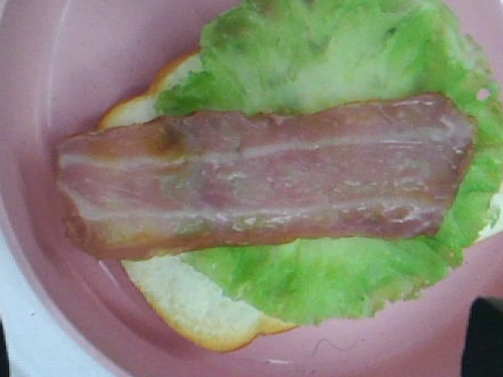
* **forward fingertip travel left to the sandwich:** 6.4 centimetres.
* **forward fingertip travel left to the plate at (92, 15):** 10.1 centimetres.
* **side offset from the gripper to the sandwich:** 2.3 centimetres to the right.
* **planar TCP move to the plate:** 4.6 centimetres to the left, 6.0 centimetres up.
